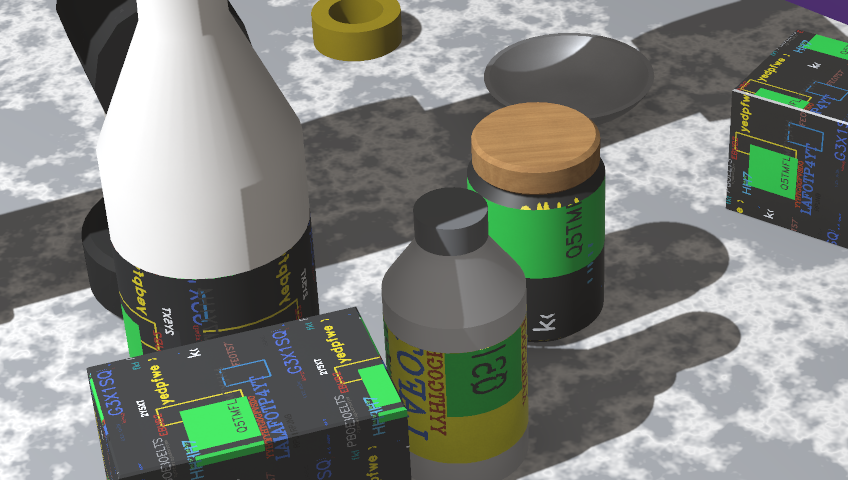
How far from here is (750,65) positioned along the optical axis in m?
1.119

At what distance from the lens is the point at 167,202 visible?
701 millimetres

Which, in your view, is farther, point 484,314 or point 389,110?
point 389,110

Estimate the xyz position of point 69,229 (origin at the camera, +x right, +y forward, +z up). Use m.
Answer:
(-0.181, 1.014, 0.005)

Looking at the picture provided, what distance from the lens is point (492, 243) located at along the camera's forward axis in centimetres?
80.5

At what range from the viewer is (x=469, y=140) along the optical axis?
1067 mm

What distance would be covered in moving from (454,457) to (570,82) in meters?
0.333

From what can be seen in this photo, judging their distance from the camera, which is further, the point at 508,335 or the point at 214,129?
the point at 508,335

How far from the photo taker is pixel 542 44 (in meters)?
1.115

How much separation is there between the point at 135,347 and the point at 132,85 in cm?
11.3

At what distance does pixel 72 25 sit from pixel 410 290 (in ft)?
0.699

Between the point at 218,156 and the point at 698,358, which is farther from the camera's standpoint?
the point at 698,358

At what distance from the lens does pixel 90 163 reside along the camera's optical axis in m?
1.065

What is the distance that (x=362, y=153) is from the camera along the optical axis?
1.061 metres

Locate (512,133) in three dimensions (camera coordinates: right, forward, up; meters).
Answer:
(0.040, 0.887, 0.048)

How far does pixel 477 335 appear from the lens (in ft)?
2.611

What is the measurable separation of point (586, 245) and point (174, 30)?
27.2cm
